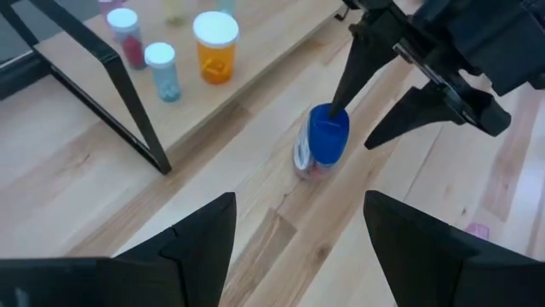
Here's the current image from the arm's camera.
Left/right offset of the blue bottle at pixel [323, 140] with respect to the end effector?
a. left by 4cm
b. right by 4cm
b. right by 4cm
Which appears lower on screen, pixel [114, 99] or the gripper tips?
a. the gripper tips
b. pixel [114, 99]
a. the gripper tips
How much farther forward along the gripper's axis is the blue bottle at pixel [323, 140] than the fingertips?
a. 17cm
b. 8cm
a. 17cm
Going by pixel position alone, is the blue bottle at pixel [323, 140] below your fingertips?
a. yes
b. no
b. no
